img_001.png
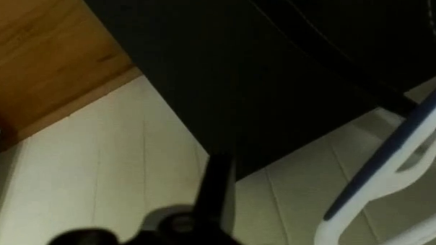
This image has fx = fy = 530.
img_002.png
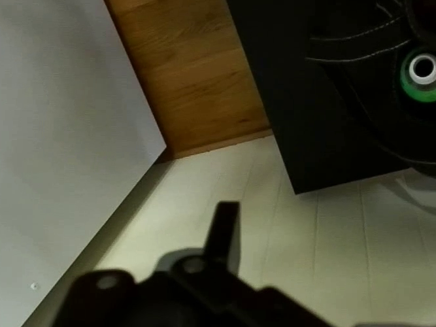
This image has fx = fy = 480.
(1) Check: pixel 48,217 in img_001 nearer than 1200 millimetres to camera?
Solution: Yes.
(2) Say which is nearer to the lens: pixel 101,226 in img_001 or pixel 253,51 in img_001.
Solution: Pixel 253,51 in img_001.
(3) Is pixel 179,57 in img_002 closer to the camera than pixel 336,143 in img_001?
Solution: No.
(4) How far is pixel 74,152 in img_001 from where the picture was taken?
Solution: Approx. 908 millimetres.
